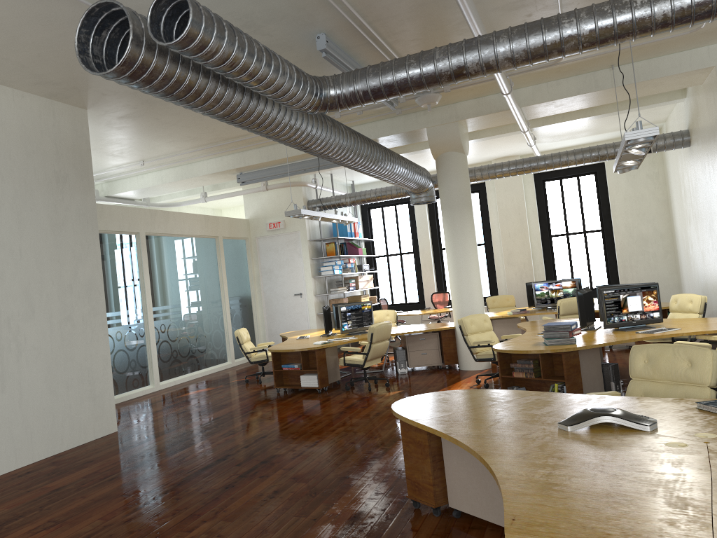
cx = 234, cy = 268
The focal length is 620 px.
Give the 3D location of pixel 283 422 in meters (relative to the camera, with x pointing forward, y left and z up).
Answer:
(7.96, -0.63, -1.96)

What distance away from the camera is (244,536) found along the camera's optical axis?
14.4 ft

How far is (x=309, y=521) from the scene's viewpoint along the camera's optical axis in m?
4.55

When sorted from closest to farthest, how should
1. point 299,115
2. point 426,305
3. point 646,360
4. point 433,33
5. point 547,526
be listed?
point 547,526, point 646,360, point 299,115, point 433,33, point 426,305

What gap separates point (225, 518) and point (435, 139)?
25.6ft

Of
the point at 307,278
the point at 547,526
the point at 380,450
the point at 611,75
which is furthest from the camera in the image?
the point at 307,278

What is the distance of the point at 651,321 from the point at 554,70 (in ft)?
12.4

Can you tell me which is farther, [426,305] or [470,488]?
[426,305]

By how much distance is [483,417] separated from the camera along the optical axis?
4.10 meters

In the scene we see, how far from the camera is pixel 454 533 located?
13.4 ft

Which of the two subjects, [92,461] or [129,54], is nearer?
[129,54]

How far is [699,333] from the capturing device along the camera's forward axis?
23.2ft

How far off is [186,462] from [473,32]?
5.22 meters

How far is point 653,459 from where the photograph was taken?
2.94 meters

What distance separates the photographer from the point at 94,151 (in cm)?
1099

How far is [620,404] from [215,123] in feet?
24.0

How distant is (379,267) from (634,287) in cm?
1566

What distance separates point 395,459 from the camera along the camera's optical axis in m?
5.87

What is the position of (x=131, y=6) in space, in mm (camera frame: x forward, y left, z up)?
(5723, 951, 2417)

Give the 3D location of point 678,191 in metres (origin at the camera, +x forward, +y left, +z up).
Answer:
(12.89, -9.22, 1.61)

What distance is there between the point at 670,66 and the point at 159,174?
8947mm

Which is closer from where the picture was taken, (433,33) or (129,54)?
(129,54)

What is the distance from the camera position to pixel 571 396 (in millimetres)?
4434
